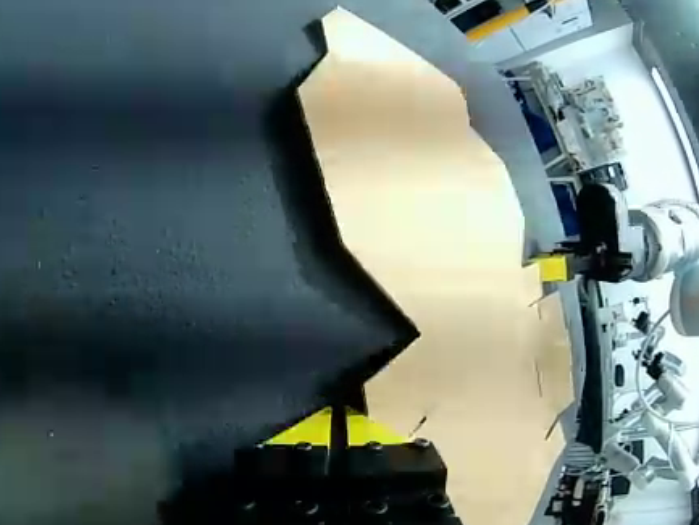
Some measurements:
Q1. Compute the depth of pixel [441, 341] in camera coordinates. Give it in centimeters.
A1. 15.1 centimeters

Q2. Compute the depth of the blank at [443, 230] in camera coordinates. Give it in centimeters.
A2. 17.5 centimeters

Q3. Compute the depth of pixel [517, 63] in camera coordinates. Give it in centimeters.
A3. 344.2 centimeters

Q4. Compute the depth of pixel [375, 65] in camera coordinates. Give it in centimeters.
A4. 17.3 centimeters

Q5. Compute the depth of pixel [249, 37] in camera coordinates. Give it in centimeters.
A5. 11.5 centimeters

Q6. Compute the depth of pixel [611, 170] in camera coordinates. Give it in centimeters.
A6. 311.9 centimeters

